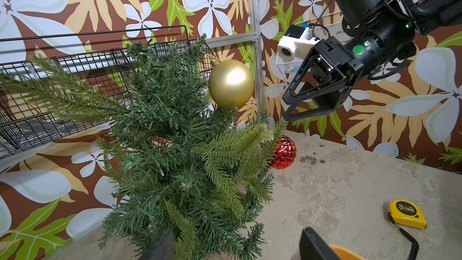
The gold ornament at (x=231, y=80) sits 16 centimeters from the gripper's fingertips.
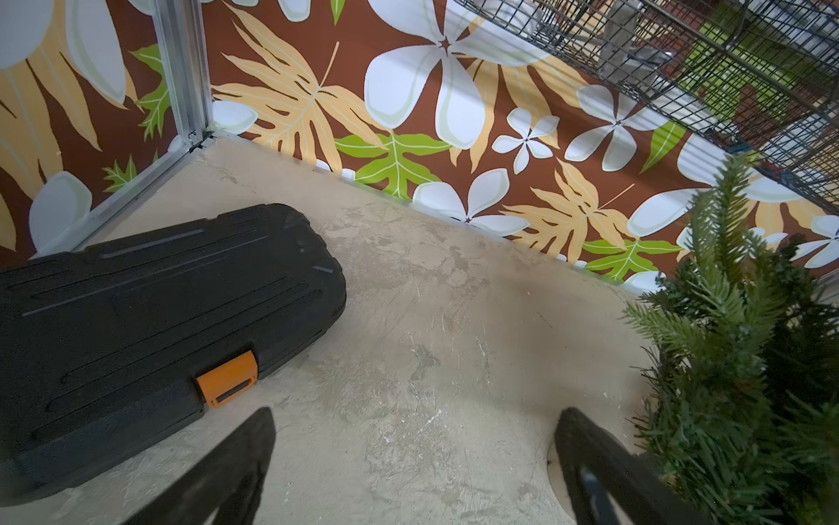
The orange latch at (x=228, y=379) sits 19 centimeters from the gripper's fingertips.
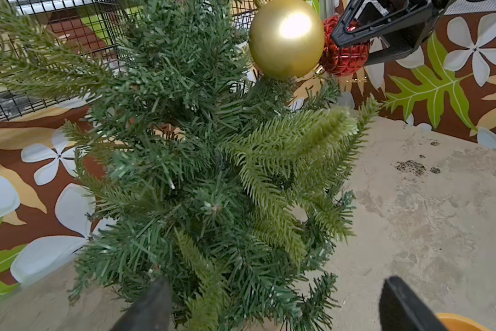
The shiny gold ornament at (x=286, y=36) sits 16 centimeters from the gripper's fingertips.
